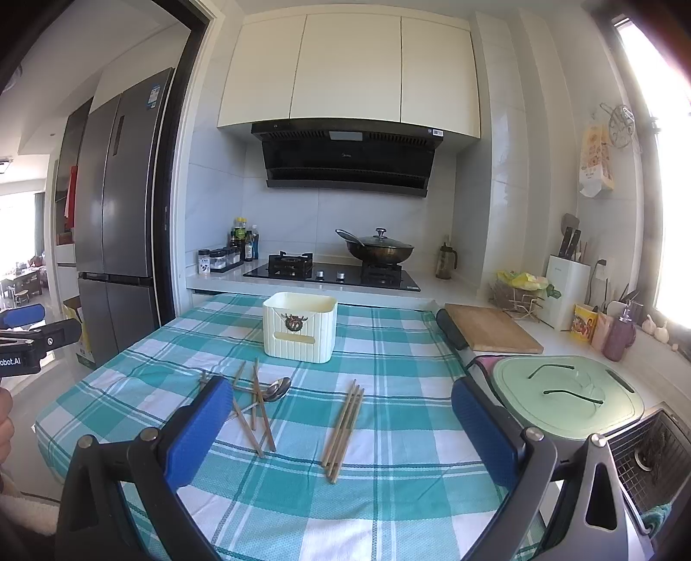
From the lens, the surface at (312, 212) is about 146 centimeters away.
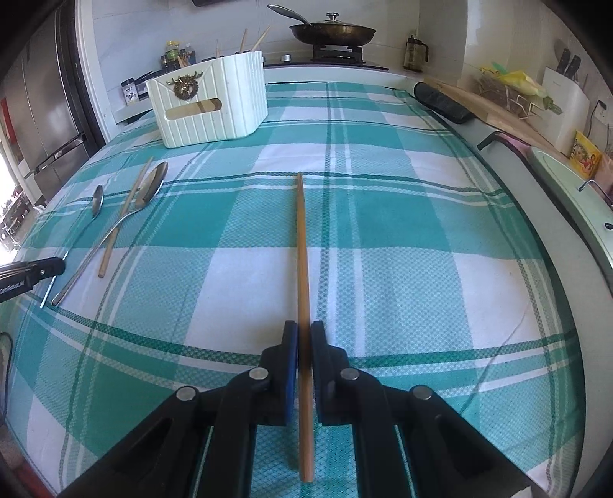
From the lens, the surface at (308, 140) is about 27 centimeters away.
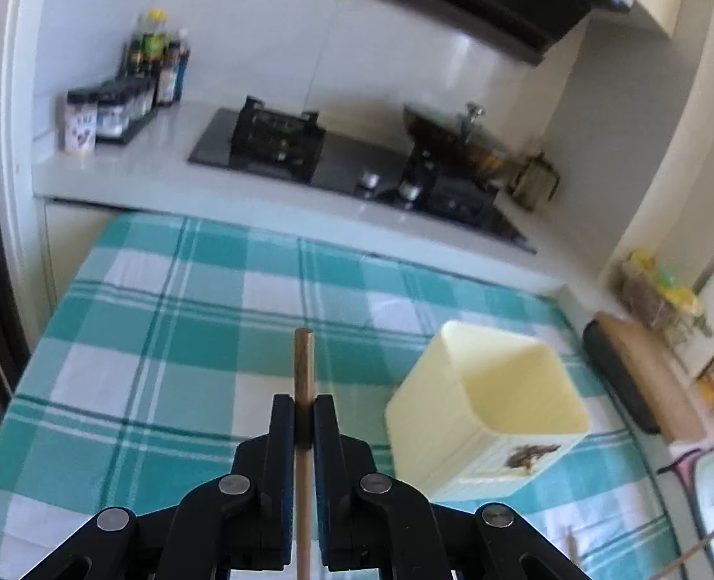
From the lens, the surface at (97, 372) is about 31 centimeters away.
